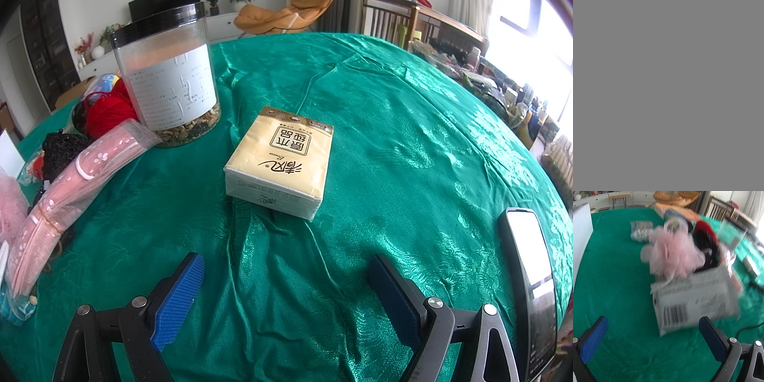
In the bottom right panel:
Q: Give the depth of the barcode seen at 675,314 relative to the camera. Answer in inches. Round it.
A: Depth: 6 inches.
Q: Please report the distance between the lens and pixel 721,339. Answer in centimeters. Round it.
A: The depth is 7 centimeters.
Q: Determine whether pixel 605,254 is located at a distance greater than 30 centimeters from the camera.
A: no
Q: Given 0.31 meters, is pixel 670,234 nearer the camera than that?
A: yes
